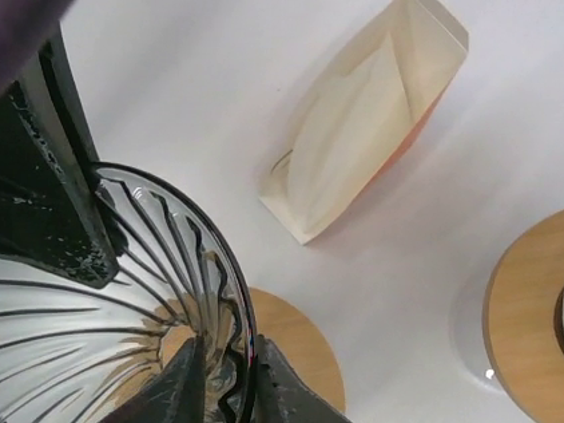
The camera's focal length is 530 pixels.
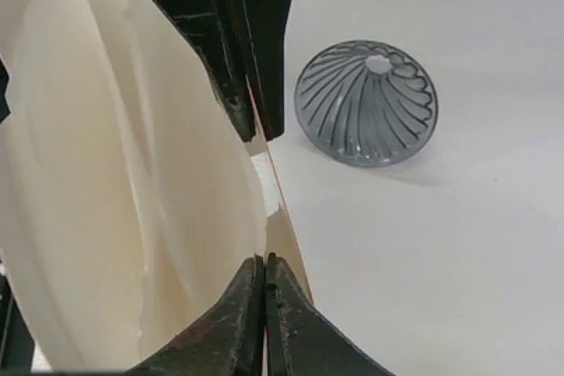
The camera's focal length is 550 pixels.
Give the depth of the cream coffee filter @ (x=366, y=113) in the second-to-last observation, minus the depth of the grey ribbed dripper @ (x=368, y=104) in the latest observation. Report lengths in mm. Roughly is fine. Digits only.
-142
